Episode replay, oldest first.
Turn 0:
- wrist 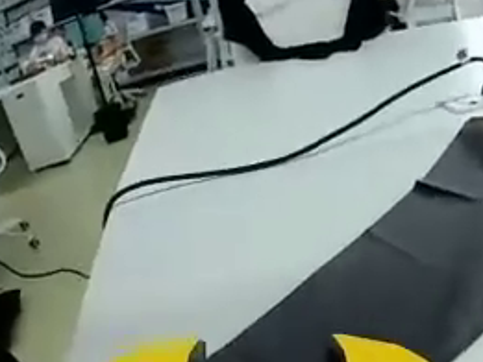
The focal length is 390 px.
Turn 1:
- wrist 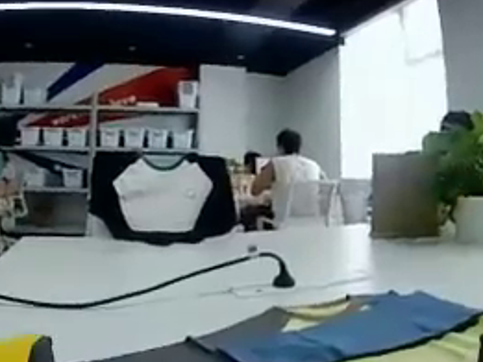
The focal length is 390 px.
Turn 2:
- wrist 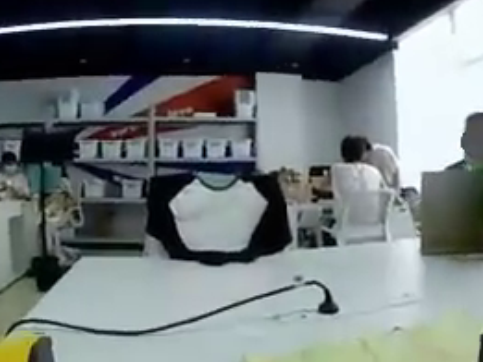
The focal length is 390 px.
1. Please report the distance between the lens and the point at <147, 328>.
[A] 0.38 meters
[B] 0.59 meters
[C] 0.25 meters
[B] 0.59 meters
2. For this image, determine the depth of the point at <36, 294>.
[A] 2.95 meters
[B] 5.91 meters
[A] 2.95 meters
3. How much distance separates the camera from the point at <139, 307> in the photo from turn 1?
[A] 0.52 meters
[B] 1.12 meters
[A] 0.52 meters
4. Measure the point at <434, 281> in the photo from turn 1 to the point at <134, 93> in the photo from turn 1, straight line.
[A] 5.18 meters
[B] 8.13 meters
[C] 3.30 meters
[A] 5.18 meters
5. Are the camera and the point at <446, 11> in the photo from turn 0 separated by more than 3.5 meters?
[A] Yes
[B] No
[B] No
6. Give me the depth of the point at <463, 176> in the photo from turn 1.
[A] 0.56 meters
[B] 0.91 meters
[B] 0.91 meters
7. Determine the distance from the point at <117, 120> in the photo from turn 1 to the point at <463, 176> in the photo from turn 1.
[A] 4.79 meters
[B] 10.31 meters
[A] 4.79 meters
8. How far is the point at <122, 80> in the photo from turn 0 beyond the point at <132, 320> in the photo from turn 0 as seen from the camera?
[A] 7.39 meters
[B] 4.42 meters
[B] 4.42 meters
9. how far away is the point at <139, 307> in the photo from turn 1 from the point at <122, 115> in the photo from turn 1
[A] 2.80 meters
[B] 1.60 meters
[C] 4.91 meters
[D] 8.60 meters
[C] 4.91 meters
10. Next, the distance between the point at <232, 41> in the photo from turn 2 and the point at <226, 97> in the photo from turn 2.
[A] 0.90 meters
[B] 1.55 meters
[A] 0.90 meters
